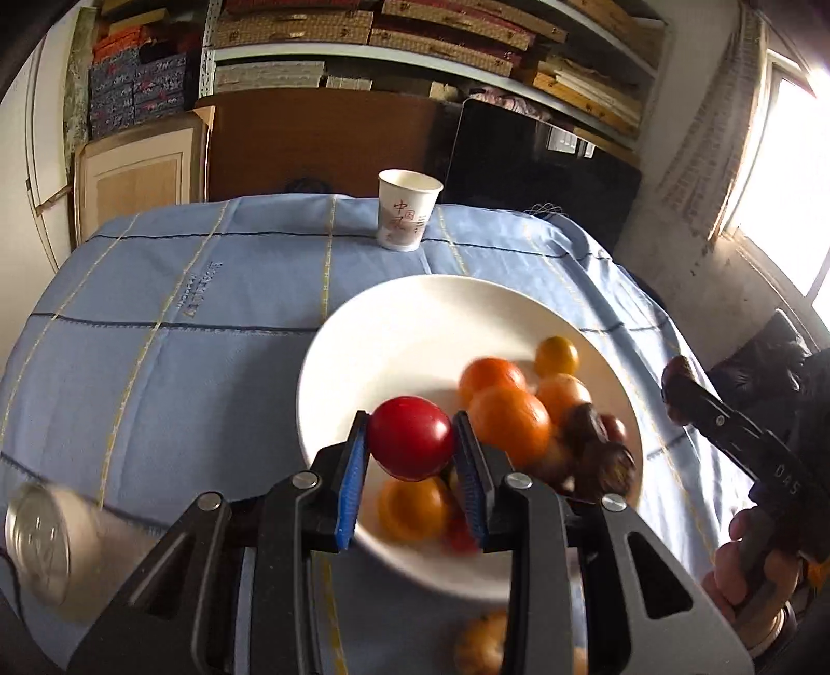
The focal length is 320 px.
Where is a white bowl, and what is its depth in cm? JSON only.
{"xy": [395, 333], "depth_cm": 24.8}
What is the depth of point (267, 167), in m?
0.916
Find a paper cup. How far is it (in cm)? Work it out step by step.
Position in the image: (407, 209)
Opposite edges: (377, 209), (432, 211)
Size in pixels = √((432 - 377)² + (211 - 209)²) = 55 px
Physical size ≈ 6.1 cm
Distance from the camera = focal length × physical size / size in pixels = 320 × 6.1 / 55 = 35.5 cm
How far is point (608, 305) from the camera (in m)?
0.371
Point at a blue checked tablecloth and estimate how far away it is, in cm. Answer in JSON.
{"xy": [171, 333], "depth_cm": 21.6}
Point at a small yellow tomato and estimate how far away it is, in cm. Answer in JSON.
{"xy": [556, 354], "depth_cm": 23.8}
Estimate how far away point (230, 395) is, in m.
0.195
